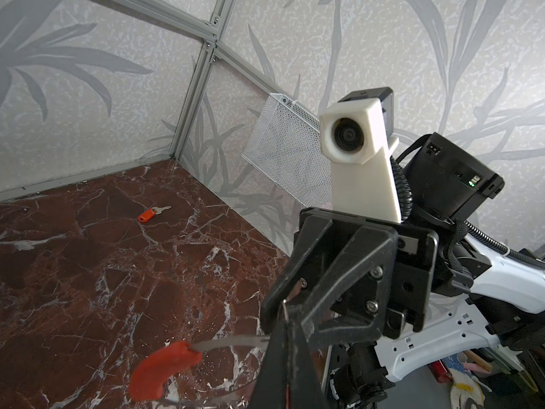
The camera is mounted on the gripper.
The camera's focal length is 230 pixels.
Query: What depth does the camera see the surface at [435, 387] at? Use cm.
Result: 65.5 cm
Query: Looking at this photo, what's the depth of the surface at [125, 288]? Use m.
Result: 0.458 m
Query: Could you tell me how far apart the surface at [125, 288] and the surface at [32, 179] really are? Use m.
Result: 0.312 m
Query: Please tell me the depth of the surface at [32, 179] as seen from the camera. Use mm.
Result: 524 mm
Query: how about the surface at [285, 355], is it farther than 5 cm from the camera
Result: Yes
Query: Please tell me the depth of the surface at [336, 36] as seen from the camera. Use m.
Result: 0.566 m
